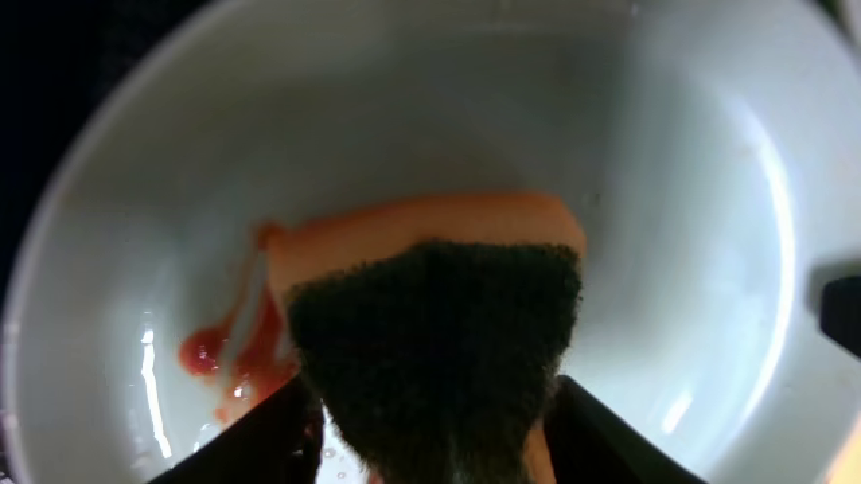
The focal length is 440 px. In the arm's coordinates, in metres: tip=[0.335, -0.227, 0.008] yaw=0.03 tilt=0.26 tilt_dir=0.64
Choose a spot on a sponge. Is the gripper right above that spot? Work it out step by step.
Sponge: pixel (432, 328)
Where the gripper would land: (430, 396)
Error right in the picture ≈ -0.004 m
Error up in the picture ≈ 0.027 m
Picture right, in the arm's axes = (cos(yaw), sin(yaw)) = (cos(0.03), sin(0.03)) = (1.000, 0.030)
Picture up, in the arm's axes = (-sin(yaw), cos(yaw)) = (-0.030, 1.000)
Move = error right * picture right + error up * picture up = -0.004 * (1.000, 0.030) + 0.027 * (-0.030, 1.000) = (-0.005, 0.027) m
Goal = tip + move = (0.335, -0.227) + (-0.005, 0.027) = (0.330, -0.200) m
Distance to move = sqrt((-0.005)^2 + 0.027^2) = 0.027 m
Lined up (within 0.02 m)? 0.027 >= 0.02, so no
